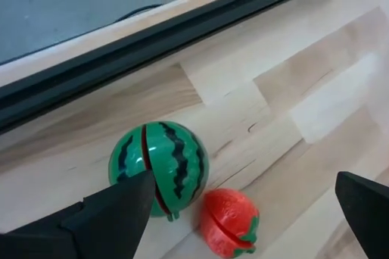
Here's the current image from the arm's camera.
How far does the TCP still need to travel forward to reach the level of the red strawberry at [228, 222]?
Around 0.041 m forward.
